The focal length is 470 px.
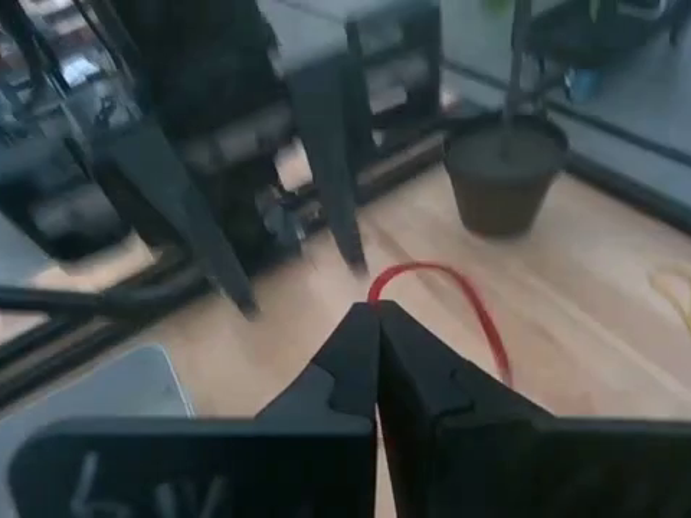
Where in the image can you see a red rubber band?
(439, 294)

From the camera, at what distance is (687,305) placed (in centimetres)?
43.7

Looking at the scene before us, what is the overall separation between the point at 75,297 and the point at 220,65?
0.367 m

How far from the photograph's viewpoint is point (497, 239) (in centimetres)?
52.4

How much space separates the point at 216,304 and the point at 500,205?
12.51 inches

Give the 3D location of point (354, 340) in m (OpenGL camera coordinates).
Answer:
(0.002, -0.015, -0.087)

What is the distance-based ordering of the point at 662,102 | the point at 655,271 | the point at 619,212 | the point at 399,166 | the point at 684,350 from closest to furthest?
the point at 684,350 → the point at 655,271 → the point at 619,212 → the point at 399,166 → the point at 662,102

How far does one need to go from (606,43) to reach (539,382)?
1952 mm

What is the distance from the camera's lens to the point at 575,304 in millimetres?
454

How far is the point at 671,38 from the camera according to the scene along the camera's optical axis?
6.978 feet

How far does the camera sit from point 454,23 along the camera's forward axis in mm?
2545

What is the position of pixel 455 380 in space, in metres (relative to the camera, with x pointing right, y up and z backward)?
(0.016, -0.018, -0.072)

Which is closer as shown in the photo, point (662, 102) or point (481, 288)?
point (481, 288)

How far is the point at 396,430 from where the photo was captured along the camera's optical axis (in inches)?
3.18

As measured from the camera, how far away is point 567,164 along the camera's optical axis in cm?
58.2

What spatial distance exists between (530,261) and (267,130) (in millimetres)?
382

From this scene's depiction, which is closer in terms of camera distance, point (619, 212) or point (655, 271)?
point (655, 271)

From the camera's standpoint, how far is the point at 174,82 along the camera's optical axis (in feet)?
0.572
